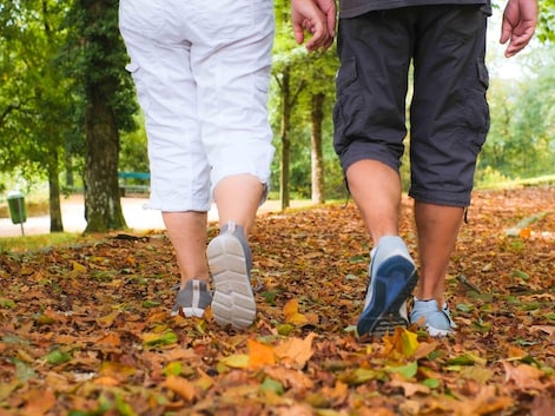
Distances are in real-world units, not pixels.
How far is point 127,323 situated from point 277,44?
14925 millimetres

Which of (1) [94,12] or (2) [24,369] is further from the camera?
(1) [94,12]

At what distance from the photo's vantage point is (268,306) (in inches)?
128

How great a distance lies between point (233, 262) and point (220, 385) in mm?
618

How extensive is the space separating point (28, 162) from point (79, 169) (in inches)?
46.7

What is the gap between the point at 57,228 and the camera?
19912 millimetres

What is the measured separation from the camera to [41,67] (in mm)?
14666

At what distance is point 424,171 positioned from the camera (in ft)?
8.97

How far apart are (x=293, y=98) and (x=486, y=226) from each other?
1064 centimetres

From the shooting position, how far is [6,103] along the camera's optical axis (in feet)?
53.5

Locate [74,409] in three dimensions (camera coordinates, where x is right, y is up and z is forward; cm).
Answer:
(-41, -41, 158)

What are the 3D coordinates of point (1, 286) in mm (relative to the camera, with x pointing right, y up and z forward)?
(-1337, -383, 3785)

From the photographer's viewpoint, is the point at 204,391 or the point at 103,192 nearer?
the point at 204,391

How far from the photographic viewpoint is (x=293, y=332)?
8.49 ft

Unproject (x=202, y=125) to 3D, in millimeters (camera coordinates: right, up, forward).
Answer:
(-274, 300, 2823)

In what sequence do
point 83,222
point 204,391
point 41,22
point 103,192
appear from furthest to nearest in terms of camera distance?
1. point 83,222
2. point 41,22
3. point 103,192
4. point 204,391

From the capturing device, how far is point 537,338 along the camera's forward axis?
2.82 meters

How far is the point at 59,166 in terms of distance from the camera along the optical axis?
1626cm

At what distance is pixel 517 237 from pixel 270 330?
251 inches

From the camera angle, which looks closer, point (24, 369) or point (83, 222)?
point (24, 369)

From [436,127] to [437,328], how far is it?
27.5 inches

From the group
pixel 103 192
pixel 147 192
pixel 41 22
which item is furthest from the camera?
pixel 147 192

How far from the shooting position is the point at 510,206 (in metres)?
13.9
